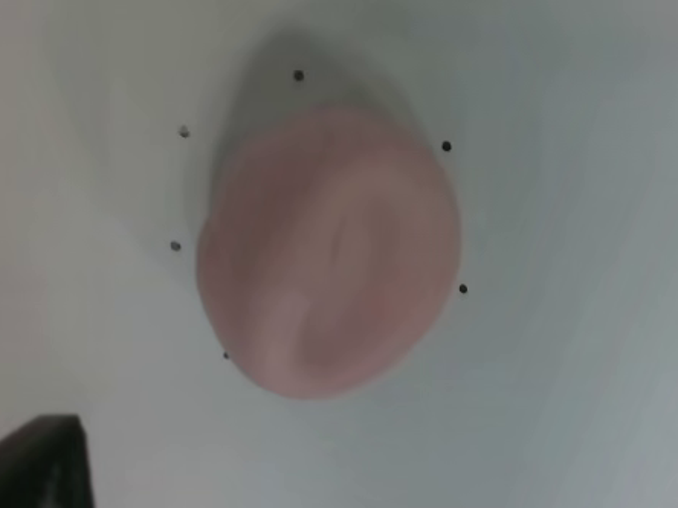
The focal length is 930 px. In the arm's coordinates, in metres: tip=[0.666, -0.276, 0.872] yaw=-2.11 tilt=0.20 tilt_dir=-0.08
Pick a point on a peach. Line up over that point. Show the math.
Peach: at (327, 269)
Spot straight below the gripper: (445, 274)
Gap right in the image ≈ -0.026 m
Gap up in the image ≈ 0.003 m
Image right, in the arm's axes = (cos(yaw), sin(yaw)) = (cos(-2.11), sin(-2.11)) = (-0.513, -0.858)
Image up, in the arm's axes = (-sin(yaw), cos(yaw)) = (0.858, -0.513)
Move = gap right × image right + gap up × image up = -0.026 × (-0.513, -0.858) + 0.003 × (0.858, -0.513) = (0.016, 0.021) m
Goal = tip + move = (0.666, -0.276) + (0.016, 0.021) = (0.682, -0.255) m
Distance to move = √(0.016² + 0.021²) = 0.026 m
Lined up already (within 0.02 m)? 0.026 ≥ 0.02, so no
